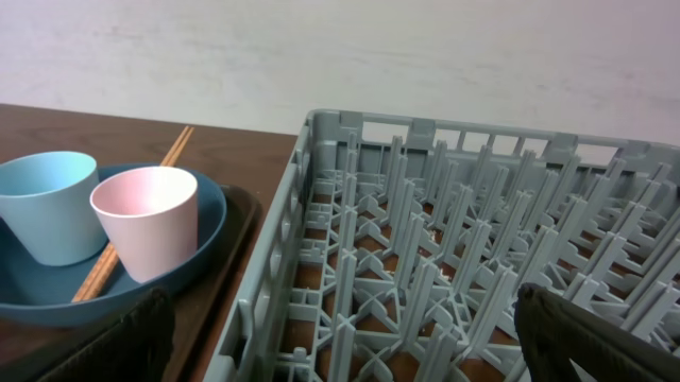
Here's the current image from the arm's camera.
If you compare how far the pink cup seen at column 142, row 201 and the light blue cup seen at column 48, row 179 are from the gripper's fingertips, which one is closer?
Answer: the pink cup
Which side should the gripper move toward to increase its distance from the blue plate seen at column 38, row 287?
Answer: right
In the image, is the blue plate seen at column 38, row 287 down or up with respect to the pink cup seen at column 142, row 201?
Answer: down
